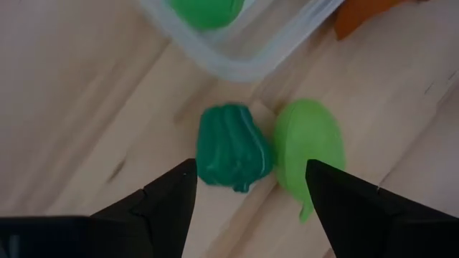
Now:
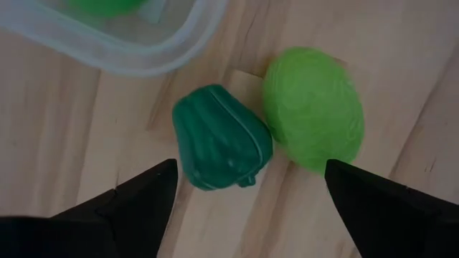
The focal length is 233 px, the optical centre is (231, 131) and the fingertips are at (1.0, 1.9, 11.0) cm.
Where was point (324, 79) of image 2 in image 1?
[325, 127]
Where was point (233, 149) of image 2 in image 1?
[244, 156]
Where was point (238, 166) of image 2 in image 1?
[244, 171]
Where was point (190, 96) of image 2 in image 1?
[223, 107]
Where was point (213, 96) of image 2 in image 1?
[240, 113]
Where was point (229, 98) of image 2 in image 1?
[252, 118]
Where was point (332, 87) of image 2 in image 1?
[329, 134]
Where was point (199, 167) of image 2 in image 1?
[214, 162]
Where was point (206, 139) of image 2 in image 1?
[227, 142]
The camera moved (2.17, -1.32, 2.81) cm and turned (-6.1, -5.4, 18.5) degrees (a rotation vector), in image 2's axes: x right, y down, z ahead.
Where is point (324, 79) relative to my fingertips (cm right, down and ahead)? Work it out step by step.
In image 1: (325, 127)
Lens distortion: small
Corrected for the turn = (325, 127) rotated by (6.1, 5.4, -18.5) degrees = (342, 67)
Parallax in x = 342 - 324 = 18 px
Pixels from centre = 342 - 231 = 111 px
Depth = (focal length * move right - pixels from centre * move ahead) / parallax = (233 * 2.17 - 111 * 2.81) / 18 = (505.61 - 311.91) / 18 = 193.7 / 18 = 10.8 cm
Right of the camera = (x - centre x) * depth / focal length = (324 - 231) * 10.8 / 233 = 4.3 cm
Down from the camera = (y - centre y) * depth / focal length = (79 - 131) * 10.8 / 233 = -2.4 cm
Offset = (right, down, depth) - fingertips = (4.3, -2.4, 10.8) - (1.0, 1.9, 11.0) = (3.3, -4.3, -0.2) cm
Would closing now pinch that exact spot? no
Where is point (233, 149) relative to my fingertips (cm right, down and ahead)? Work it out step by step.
In image 1: (244, 156)
Lens distortion: small
Corrected for the turn = (244, 156) rotated by (6.1, 5.4, -18.5) degrees = (269, 123)
Parallax in x = 269 - 233 = 36 px
Pixels from centre = 269 - 231 = 38 px
Depth = (focal length * move right - pixels from centre * move ahead) / parallax = (233 * 2.17 - 38 * 2.81) / 36 = (505.61 - 106.78) / 36 = 398.83 / 36 = 11.1 cm
Right of the camera = (x - centre x) * depth / focal length = (233 - 231) * 11.1 / 233 = 0.1 cm
Down from the camera = (y - centre y) * depth / focal length = (149 - 131) * 11.1 / 233 = 0.9 cm
Offset = (right, down, depth) - fingertips = (0.1, 0.9, 11.1) - (1.0, 1.9, 11.0) = (-0.9, -1.0, 0.1) cm
Would closing now pinch that exact spot? yes
